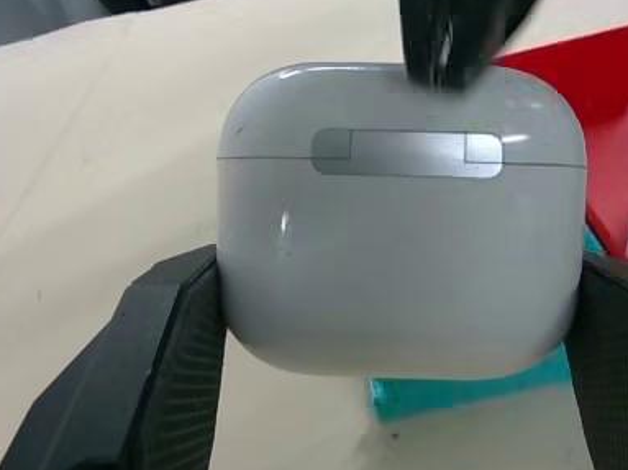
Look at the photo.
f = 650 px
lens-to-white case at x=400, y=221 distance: 0.087 m
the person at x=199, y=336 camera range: Not in view
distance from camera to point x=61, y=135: 0.455 m
